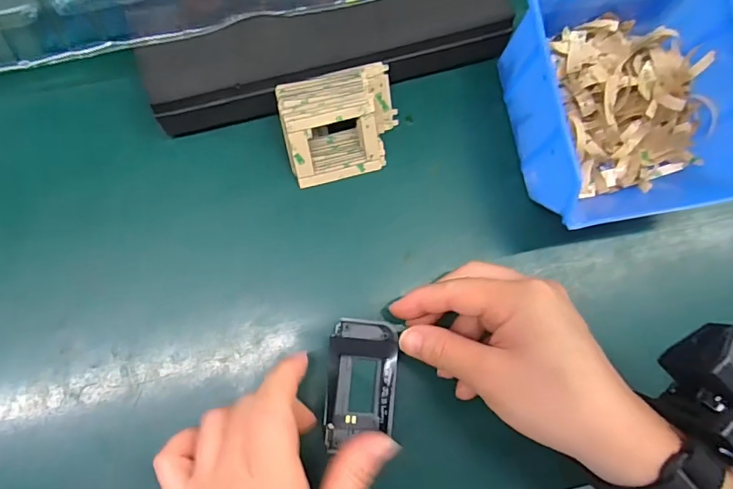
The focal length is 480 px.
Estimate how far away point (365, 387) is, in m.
0.27
